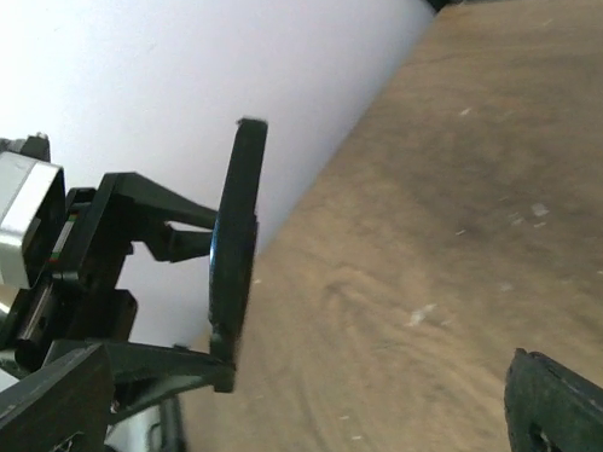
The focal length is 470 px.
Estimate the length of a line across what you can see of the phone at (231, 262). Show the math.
Real span ~ 10.8 cm
Endpoints: (219, 359), (249, 119)
Span in the image = sqrt((249 - 219)**2 + (359 - 119)**2) = 242 px
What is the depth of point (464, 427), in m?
0.338
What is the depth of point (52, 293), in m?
0.226
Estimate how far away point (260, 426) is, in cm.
51.7
